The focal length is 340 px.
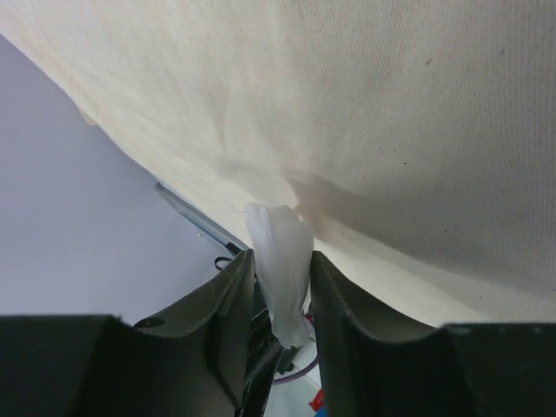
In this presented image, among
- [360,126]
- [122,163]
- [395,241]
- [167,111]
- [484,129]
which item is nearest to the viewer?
[484,129]

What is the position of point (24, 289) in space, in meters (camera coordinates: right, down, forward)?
(-0.391, 0.114, 0.507)

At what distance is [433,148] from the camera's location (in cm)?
7.7

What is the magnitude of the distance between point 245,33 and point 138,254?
2.030 ft

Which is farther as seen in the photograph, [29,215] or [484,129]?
[29,215]

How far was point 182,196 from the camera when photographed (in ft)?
1.625

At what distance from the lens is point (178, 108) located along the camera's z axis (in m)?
0.175

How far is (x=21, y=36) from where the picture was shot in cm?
29.6

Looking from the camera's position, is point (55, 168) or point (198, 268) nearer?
point (55, 168)

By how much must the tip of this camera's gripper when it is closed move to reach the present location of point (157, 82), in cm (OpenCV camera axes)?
(-6.1, -8.2, 1.7)

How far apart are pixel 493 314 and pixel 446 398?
0.112m

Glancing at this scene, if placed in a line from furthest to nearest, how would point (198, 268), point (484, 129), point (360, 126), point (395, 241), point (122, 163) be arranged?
point (198, 268) → point (122, 163) → point (395, 241) → point (360, 126) → point (484, 129)

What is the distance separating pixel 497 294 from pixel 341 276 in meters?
0.051

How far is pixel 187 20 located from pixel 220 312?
86 mm

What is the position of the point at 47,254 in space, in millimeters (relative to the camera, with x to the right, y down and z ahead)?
(-359, 61, 511)

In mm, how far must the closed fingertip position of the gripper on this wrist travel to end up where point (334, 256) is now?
59

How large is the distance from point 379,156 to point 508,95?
0.039m

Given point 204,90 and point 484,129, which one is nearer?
point 484,129

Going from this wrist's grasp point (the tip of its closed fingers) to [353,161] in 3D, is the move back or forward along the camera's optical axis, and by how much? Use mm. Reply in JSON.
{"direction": "back", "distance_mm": 46}

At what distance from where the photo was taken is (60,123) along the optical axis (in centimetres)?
45.1

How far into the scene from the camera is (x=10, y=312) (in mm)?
507

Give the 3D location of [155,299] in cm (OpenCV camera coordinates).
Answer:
(-27.0, 17.9, 71.3)

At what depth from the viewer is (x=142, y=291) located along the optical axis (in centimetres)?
67.8

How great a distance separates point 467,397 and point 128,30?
0.165 meters

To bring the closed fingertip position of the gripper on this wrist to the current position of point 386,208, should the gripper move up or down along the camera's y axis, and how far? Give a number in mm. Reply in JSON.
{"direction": "up", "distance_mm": 20}

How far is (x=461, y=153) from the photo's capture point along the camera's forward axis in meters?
0.072

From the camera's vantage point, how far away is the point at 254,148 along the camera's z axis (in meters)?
0.149
